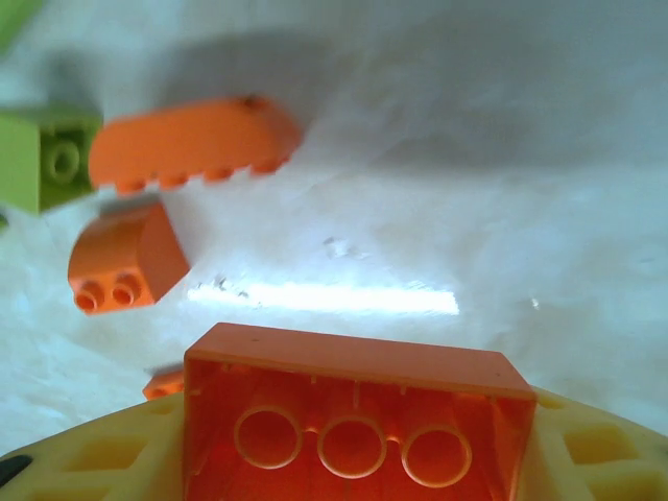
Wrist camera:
straight-line distance the orange hollow-bottomed brick located at (355, 418) to pixel (3, 173)	139 mm
the orange hollow-bottomed brick located at (355, 418) range from camera	77 mm
depth at pixel (319, 17)	131 mm
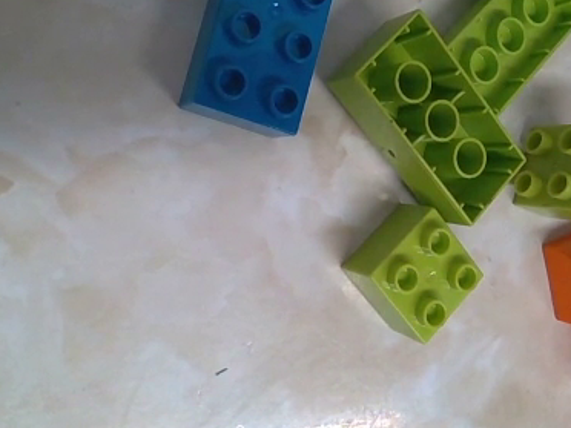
straight-line distance the blue brick located at (263, 14) to pixel (172, 395)	115 mm
the blue brick located at (263, 14) range from camera	166 mm
depth at pixel (28, 92)	162 mm
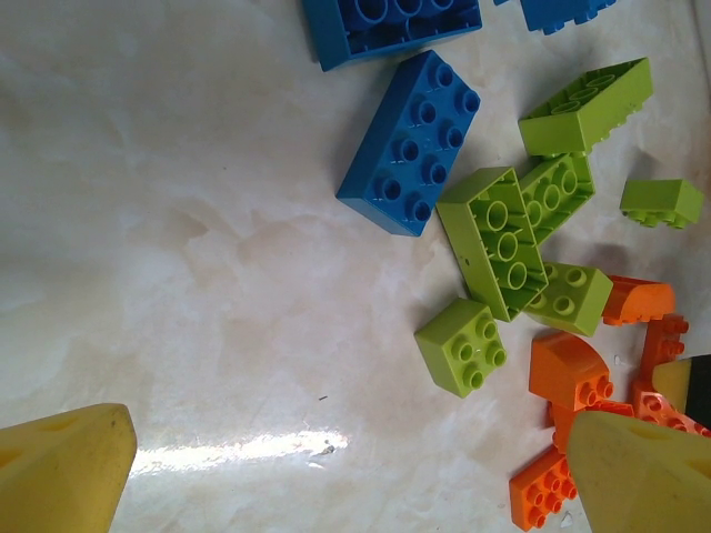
straight-line distance pixel (578, 142) to the square lime green brick located at (463, 348)	108 mm
pixel (289, 134) range from camera	158 mm
depth at the square lime green brick located at (463, 348)	193 mm
